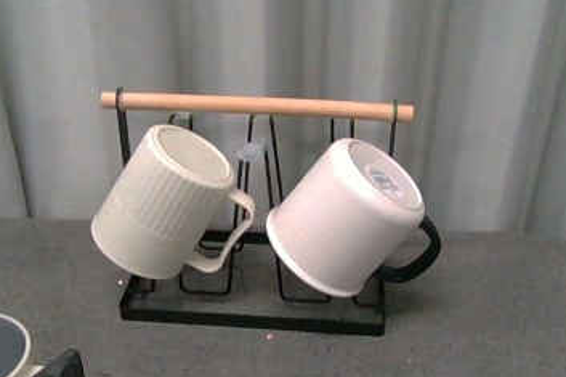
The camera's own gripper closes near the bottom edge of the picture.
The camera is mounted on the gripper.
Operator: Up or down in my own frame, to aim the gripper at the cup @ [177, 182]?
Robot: down
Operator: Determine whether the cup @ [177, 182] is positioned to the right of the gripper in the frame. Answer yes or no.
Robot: no
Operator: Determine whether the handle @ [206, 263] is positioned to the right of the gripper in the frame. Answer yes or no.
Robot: no
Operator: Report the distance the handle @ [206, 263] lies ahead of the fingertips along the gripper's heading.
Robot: 36.1 cm
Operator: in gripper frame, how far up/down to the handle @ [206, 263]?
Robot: down by 22.2 cm
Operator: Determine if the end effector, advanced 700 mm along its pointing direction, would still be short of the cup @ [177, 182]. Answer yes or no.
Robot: no
